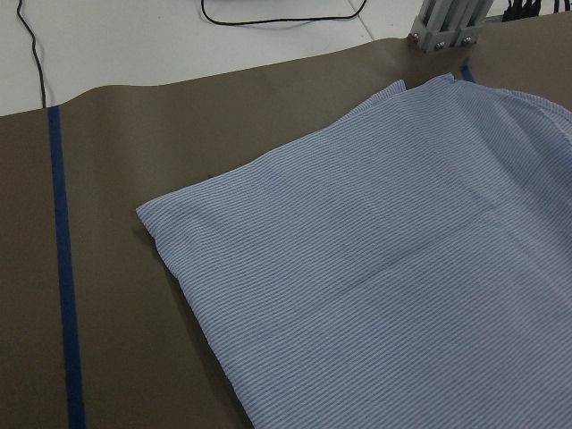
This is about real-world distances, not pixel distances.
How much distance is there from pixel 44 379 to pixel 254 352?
0.137 metres

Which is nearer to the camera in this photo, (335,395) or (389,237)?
(335,395)

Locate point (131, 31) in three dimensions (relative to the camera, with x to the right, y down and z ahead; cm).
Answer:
(-22.0, -26.4, 59.1)

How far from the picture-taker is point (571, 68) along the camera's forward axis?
1.445 ft

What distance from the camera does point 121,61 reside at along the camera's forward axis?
0.561 m

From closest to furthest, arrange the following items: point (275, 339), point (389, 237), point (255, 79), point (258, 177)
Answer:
point (275, 339)
point (389, 237)
point (258, 177)
point (255, 79)

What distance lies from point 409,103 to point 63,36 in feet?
1.608

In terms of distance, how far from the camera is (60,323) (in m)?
0.287

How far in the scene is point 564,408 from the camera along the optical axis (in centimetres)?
26.7

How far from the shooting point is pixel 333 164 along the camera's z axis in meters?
0.363

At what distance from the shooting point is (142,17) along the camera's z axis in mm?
607

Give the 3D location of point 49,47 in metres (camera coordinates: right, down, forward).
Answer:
(-0.325, -0.232, 0.567)

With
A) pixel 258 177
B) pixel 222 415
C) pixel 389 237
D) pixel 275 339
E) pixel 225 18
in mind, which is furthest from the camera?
pixel 225 18

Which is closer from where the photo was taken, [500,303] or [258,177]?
[500,303]

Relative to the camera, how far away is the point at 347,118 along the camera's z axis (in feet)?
1.267

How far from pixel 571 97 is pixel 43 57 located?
0.639 meters

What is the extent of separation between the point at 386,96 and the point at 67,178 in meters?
0.297

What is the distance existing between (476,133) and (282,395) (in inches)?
11.29

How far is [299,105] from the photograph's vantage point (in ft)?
1.298

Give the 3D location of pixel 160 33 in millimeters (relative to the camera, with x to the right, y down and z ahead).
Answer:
(-180, -262, 592)

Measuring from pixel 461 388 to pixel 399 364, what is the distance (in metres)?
0.042

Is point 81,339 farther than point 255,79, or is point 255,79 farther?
point 255,79

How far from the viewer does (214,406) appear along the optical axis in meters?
0.266
